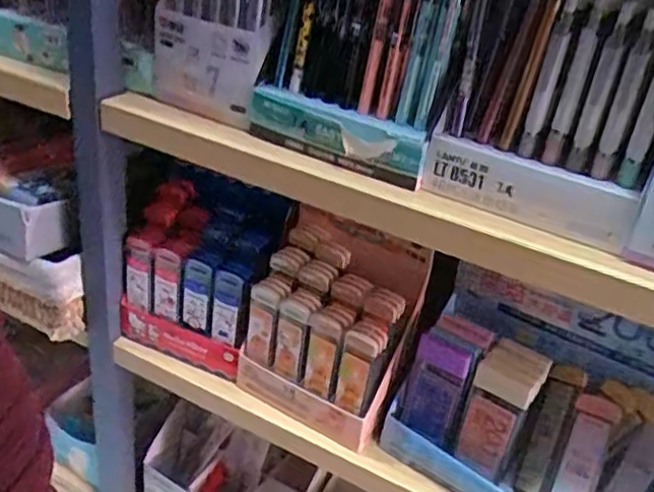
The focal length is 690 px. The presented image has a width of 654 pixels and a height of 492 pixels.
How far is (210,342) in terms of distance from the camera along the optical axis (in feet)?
2.139

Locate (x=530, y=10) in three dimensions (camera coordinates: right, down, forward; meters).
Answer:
(0.122, -0.141, 0.413)

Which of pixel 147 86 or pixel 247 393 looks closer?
pixel 147 86

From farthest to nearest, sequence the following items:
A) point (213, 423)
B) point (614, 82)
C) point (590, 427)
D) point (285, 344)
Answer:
point (213, 423) > point (285, 344) > point (590, 427) > point (614, 82)

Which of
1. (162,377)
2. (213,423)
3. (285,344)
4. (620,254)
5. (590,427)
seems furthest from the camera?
(213,423)

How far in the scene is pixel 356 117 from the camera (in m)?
0.482

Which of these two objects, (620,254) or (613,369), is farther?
(613,369)

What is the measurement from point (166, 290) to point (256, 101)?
0.736 ft

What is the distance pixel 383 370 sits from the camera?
1.972 ft

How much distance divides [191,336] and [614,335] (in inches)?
14.75

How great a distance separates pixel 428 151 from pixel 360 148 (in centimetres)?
4.8

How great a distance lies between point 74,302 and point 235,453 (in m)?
0.263

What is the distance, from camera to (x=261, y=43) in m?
0.515

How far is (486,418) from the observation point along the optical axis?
552 millimetres

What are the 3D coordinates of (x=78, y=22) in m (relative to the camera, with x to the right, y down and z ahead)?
(-0.198, -0.177, 0.549)

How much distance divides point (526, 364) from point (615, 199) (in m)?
0.178

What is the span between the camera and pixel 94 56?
55.4 cm

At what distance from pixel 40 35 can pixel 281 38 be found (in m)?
0.234

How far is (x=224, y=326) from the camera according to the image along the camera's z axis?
0.641m

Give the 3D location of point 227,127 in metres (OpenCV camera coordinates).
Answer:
(-0.077, -0.093, 0.540)

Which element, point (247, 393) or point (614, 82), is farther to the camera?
point (247, 393)

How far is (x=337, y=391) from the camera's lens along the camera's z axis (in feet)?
1.943

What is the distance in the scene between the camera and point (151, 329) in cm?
67.5
